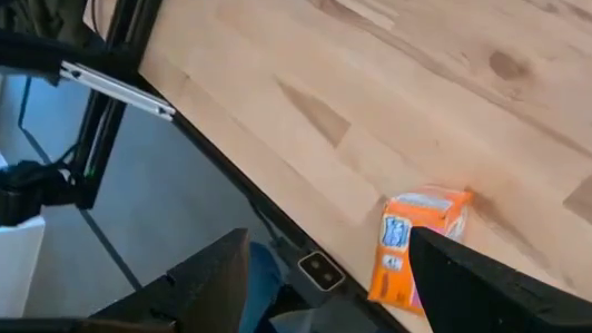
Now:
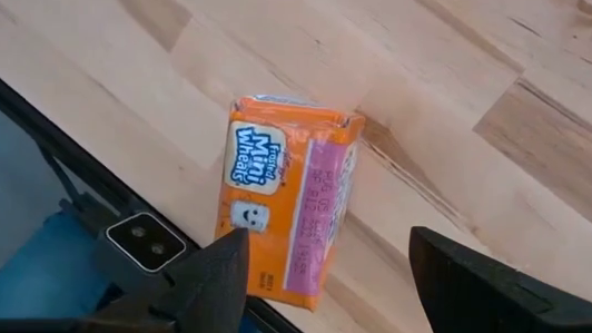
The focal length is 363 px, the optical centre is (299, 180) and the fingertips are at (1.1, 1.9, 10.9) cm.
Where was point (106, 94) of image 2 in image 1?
[293, 171]
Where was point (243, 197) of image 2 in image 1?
[388, 252]
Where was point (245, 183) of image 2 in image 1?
[390, 245]
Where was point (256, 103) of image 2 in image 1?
[397, 203]
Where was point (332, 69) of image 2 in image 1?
[448, 160]
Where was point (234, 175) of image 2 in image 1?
[384, 241]
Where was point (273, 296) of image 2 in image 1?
[404, 307]
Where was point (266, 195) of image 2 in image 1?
[400, 251]
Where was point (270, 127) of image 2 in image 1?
[404, 217]
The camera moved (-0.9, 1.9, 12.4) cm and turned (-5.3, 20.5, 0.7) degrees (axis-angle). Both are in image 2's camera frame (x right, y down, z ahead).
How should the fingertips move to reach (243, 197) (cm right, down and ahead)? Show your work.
Same point in image 1: (388, 252)
Lens distortion: small
With the camera's turn undone = (388, 252) rotated by (5.3, -20.5, -0.7) degrees = (256, 216)
Disparity in y = 216 − 197 = 19 px
Pixels from centre = 216 − 180 = 36 px
Depth = (focal length × move down − pixels from centre × move ahead) ÷ disparity = (363 × 1.9 − 36 × 12.4) ÷ 19 = (689.7 − 446.4) ÷ 19 = 243.3 ÷ 19 = 12.8 cm
Right of the camera = (x − centre x) × depth ÷ focal length = (243 − 299) × 12.8 ÷ 363 = -2.0 cm
Down from the camera = (y − centre y) × depth ÷ focal length = (197 − 180) × 12.8 ÷ 363 = 0.6 cm
From the fingertips = (right, down, depth) − fingertips = (-2.0, 0.6, 12.8) − (1.1, 1.9, 10.9) = (-3.1, -1.3, 1.9) cm
Would the fingertips close on that exact spot? no
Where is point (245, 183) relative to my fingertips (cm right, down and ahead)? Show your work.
Same point in image 1: (390, 245)
Lens distortion: small
With the camera's turn undone = (390, 245) rotated by (5.3, -20.5, -0.7) degrees = (258, 209)
Disparity in y = 209 − 183 = 26 px
Pixels from centre = 209 − 180 = 29 px
Depth = (focal length × move down − pixels from centre × move ahead) ÷ disparity = (363 × 1.9 − 29 × 12.4) ÷ 26 = (689.7 − 359.6) ÷ 26 = 330.1 ÷ 26 = 12.7 cm
Right of the camera = (x − centre x) × depth ÷ focal length = (245 − 299) × 12.7 ÷ 363 = -1.9 cm
Down from the camera = (y − centre y) × depth ÷ focal length = (183 − 180) × 12.7 ÷ 363 = 0.1 cm
From the fingertips = (right, down, depth) − fingertips = (-1.9, 0.1, 12.7) − (1.1, 1.9, 10.9) = (-3.0, -1.8, 1.8) cm
Would the fingertips close on that exact spot? no
